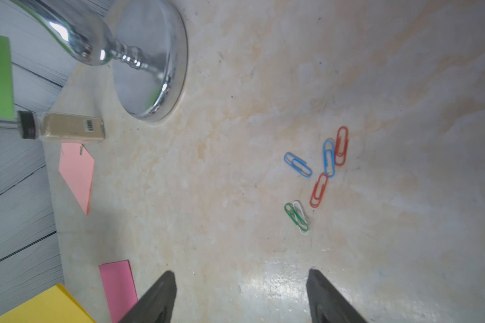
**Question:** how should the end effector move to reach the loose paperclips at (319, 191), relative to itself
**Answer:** 6.3 cm to the right, 0.4 cm up and 6.7 cm forward

